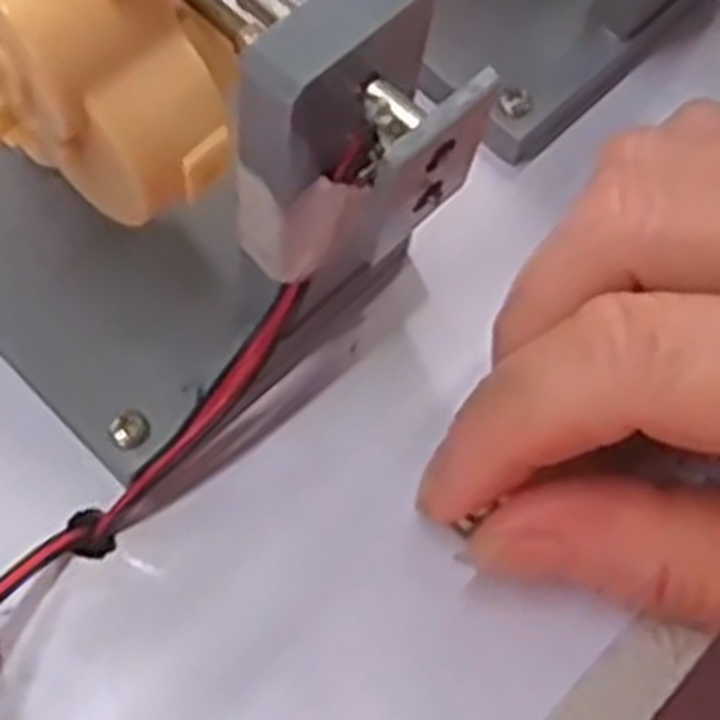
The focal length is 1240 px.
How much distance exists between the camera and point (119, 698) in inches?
8.00

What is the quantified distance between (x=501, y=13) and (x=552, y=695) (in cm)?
13.5

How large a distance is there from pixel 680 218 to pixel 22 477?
11.8 centimetres

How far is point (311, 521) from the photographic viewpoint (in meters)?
0.216

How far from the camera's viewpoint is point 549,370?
0.189 meters

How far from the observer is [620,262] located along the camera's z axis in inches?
7.47

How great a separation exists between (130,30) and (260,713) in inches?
4.28

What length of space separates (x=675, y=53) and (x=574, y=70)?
2.9 cm

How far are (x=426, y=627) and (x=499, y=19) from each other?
0.124 m

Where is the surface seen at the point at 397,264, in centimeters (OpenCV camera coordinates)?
(0.7, -1.9, 23.7)

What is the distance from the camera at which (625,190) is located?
19.3 centimetres

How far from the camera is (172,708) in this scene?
20.3 cm

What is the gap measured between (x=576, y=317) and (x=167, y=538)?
0.078 m

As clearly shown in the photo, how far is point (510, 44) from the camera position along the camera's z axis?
0.830 ft

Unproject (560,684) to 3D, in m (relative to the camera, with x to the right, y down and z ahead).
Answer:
(0.033, 0.052, 0.211)

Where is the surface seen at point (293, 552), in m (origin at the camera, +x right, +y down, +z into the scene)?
(-0.011, 0.032, 0.213)

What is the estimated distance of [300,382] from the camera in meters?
0.226

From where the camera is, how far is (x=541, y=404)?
18.9cm
